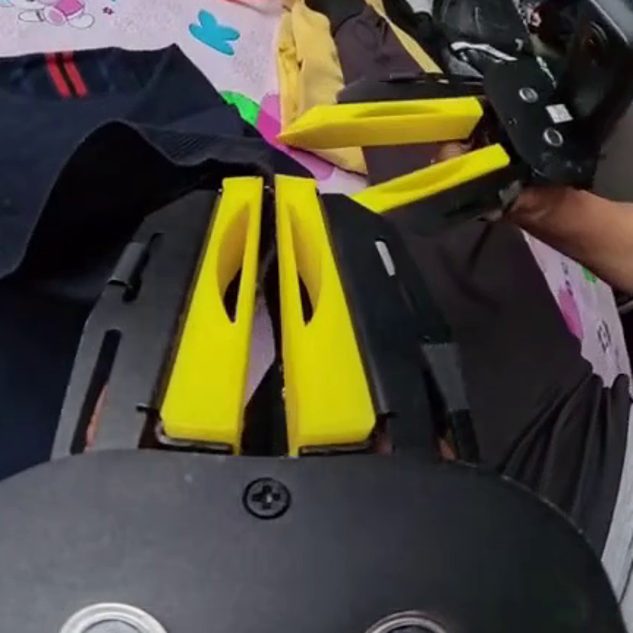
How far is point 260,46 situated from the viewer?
63.2 cm

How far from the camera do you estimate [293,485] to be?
0.195 ft

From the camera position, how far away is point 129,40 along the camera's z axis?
0.455 m

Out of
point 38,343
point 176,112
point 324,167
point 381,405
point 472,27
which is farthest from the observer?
point 472,27

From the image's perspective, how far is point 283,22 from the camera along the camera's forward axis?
0.696m

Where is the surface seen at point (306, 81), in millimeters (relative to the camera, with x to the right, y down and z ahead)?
(-8, -378, 598)

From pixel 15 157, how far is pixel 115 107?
0.147 m

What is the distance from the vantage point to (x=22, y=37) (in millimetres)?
350

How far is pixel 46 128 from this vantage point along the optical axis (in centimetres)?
34.9

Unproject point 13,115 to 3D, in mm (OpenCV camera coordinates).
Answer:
(-329, -198, 330)

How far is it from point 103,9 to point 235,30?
254 millimetres

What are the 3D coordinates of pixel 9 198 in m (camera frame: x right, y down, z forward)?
(-0.287, -0.093, 0.307)

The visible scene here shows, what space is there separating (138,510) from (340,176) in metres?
0.632

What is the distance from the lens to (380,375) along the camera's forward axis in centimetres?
7.9

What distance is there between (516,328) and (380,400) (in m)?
0.491

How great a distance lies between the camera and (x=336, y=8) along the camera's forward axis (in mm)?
681

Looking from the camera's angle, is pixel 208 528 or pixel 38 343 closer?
pixel 208 528

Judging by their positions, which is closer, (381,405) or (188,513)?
(188,513)

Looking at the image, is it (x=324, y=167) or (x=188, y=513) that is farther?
(x=324, y=167)

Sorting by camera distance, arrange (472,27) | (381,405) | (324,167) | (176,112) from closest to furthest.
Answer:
(381,405), (176,112), (324,167), (472,27)

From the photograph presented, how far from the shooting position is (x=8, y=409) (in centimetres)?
27.5

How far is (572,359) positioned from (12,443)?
0.596 metres

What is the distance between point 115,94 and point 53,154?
13.4 centimetres
